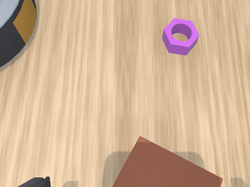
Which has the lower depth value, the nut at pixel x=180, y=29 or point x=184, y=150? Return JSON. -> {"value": "point x=184, y=150"}
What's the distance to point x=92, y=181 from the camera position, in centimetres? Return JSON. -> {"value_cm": 15.3}
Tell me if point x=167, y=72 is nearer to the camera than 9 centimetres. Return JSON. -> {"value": false}
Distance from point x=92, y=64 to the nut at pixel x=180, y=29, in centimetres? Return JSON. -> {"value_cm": 6.0}
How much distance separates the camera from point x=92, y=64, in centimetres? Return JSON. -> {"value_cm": 17.9}
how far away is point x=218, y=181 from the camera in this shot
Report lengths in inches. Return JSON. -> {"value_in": 4.5}
